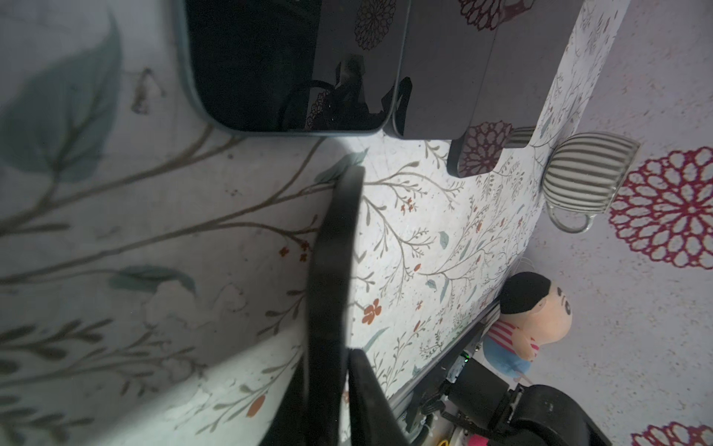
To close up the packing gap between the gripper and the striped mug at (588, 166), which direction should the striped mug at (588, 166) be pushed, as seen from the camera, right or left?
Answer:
left
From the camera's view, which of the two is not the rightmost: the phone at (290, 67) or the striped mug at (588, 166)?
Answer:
the phone
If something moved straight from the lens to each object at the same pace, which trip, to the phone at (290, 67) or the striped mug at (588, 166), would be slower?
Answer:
the striped mug
